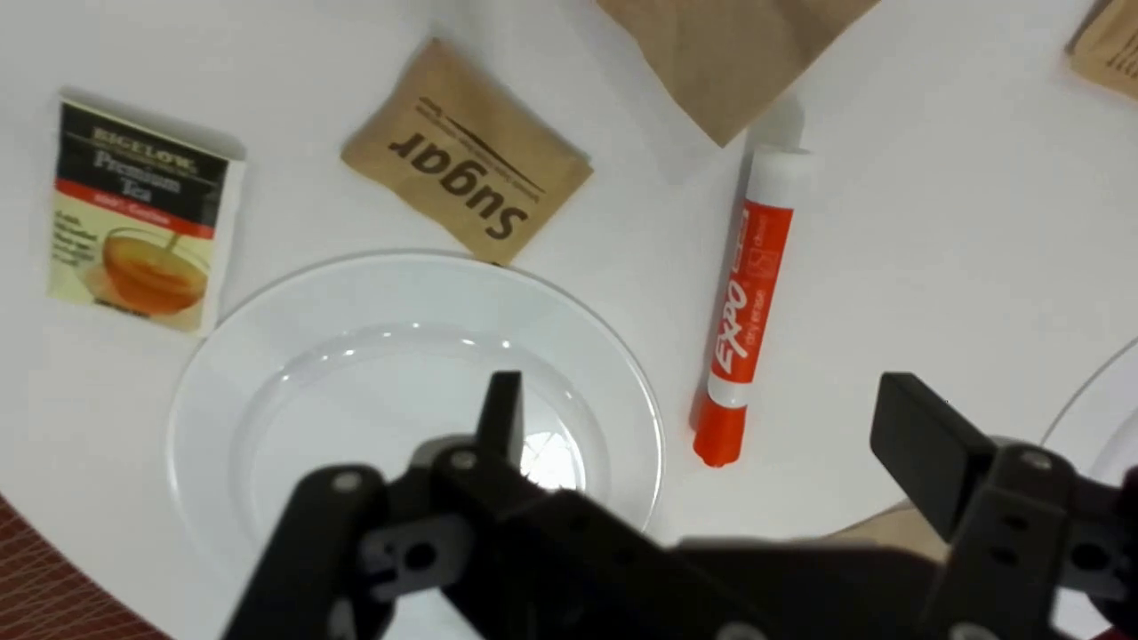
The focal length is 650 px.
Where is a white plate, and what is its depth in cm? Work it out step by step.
Location: (409, 289)
Edge pixels: (167, 471), (633, 358)
Apparent size = sqrt((633 - 167)^2 + (471 - 358)^2) = 480 px
True size ≈ 17.4 cm
Distance from the camera = focal length * true size / apparent size = 650 * 17.4 / 480 = 23.6 cm
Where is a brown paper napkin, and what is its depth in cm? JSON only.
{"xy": [738, 53], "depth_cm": 18.3}
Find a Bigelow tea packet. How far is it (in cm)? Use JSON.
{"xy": [138, 213], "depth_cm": 19.7}
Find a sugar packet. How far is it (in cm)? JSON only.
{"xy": [467, 160], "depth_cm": 20.2}
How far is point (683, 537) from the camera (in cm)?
28.1
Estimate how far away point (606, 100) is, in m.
0.201
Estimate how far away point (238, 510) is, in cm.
24.7
